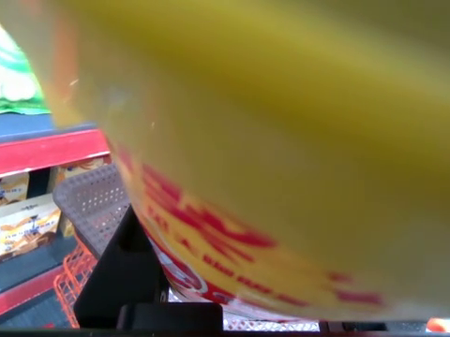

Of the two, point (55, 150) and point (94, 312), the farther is point (55, 150).
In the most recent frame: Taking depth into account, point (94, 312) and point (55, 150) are 385 mm apart.
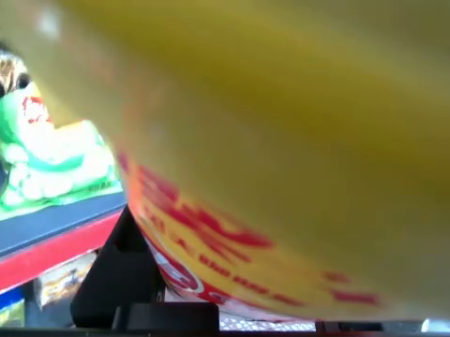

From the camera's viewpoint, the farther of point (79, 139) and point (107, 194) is point (107, 194).
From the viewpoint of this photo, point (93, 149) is 402 mm away.
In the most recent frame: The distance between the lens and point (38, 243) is 362 mm.
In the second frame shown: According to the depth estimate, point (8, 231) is 350 mm from the camera.
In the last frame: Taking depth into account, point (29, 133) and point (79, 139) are 57 mm apart.
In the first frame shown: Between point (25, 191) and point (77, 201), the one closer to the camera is point (77, 201).
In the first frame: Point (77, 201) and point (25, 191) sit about 296 mm from each other.
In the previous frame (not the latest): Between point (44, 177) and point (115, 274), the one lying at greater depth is point (44, 177).
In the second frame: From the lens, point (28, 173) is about 353 mm away.
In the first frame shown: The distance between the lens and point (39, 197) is 607 mm.
